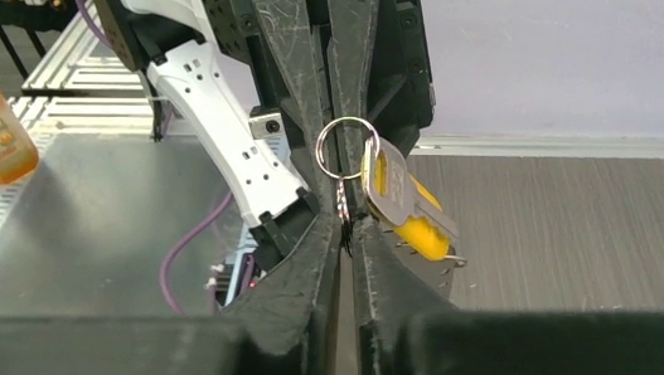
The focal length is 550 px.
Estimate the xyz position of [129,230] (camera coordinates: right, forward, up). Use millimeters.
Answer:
(-272, 748, -58)

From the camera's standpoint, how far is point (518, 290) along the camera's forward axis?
2.133 feet

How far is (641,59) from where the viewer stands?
0.748 meters

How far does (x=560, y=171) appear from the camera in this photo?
2.512 ft

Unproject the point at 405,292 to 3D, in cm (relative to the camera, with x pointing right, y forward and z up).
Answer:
(1.2, 9.1, -1.7)

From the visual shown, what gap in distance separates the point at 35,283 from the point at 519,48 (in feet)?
2.343

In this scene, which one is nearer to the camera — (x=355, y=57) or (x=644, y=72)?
(x=355, y=57)

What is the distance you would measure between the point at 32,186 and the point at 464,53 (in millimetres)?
658

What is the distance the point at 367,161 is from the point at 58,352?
12.5 cm

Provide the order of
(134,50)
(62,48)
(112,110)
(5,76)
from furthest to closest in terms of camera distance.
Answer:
(5,76) > (62,48) > (112,110) > (134,50)

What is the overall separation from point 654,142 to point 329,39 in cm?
80.5

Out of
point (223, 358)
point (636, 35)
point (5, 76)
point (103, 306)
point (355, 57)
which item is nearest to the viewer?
point (223, 358)

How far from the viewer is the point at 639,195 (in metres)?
0.729

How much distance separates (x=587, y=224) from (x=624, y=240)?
0.048 metres

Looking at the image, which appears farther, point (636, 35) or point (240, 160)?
point (636, 35)

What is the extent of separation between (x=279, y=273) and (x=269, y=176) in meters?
0.457

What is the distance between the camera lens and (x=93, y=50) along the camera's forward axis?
103.7 cm

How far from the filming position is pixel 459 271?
67.3 centimetres

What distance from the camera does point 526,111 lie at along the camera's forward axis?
0.841m

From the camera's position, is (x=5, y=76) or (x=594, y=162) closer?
(x=594, y=162)

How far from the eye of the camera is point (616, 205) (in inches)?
28.38

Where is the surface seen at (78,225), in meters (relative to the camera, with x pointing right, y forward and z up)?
(-0.344, 0.758, -0.052)

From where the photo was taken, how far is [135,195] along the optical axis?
0.788 meters
